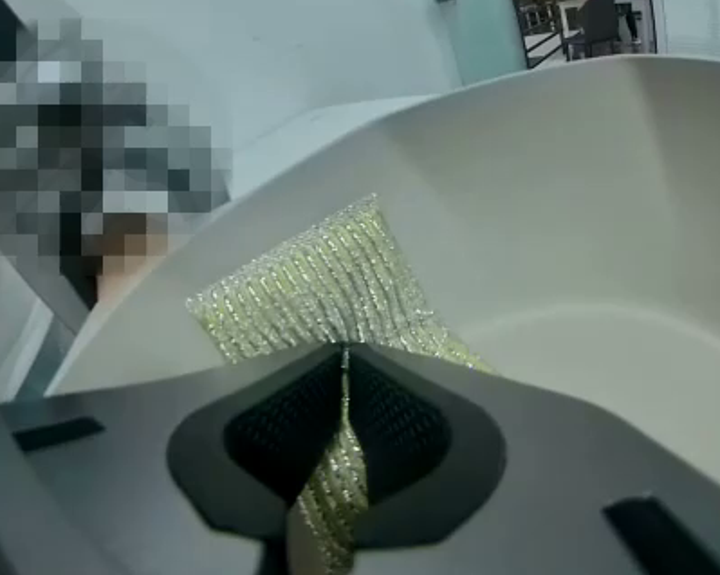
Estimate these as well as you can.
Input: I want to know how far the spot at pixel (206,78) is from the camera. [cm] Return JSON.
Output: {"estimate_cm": 61.6}
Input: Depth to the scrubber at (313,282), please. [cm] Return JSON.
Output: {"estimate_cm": 12.1}
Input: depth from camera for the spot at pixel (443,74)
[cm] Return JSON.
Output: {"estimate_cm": 107.2}
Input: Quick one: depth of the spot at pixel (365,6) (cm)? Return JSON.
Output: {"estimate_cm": 72.6}
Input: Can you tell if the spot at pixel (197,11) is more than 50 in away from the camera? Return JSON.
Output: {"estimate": false}
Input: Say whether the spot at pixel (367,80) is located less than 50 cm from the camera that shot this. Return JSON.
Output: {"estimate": false}
